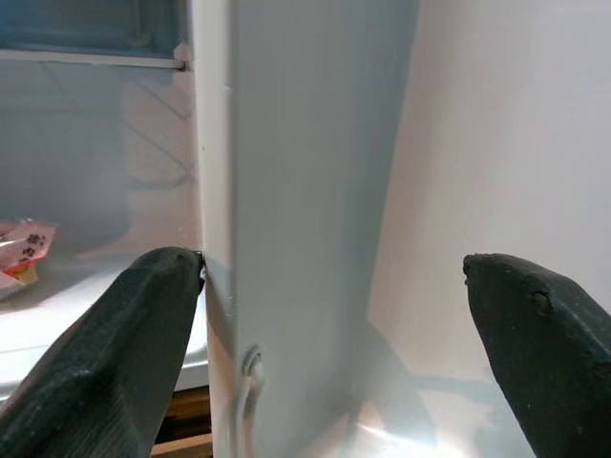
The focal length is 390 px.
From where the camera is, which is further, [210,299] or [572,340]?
[210,299]

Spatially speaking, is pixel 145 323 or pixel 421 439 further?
pixel 421 439

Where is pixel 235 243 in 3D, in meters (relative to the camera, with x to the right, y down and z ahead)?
(-0.017, 0.005, 0.096)

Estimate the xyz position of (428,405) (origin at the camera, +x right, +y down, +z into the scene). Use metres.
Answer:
(0.051, 0.073, 0.153)

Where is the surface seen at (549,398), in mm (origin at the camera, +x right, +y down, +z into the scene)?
(45, 31, 69)

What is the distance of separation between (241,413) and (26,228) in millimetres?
292

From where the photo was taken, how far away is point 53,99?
1.177 feet

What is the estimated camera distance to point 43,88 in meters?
0.352

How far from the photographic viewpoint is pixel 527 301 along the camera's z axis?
0.075m

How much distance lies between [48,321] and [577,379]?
0.338 metres

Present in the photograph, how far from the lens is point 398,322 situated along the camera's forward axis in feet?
0.492

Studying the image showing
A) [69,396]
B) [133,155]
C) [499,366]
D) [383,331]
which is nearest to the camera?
[69,396]

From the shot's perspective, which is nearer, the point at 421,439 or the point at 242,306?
the point at 242,306

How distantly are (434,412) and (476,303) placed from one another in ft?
0.258

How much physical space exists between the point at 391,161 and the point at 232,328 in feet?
0.271

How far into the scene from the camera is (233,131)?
0.279 ft

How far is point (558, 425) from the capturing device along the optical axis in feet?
0.220

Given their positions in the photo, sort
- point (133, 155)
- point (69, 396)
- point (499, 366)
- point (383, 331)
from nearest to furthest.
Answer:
point (69, 396)
point (499, 366)
point (383, 331)
point (133, 155)

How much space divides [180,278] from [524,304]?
0.071 m

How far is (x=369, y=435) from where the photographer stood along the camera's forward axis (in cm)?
16.6

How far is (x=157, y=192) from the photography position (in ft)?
1.371

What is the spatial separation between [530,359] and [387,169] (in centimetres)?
8.2

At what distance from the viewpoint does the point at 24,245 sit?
0.994 feet
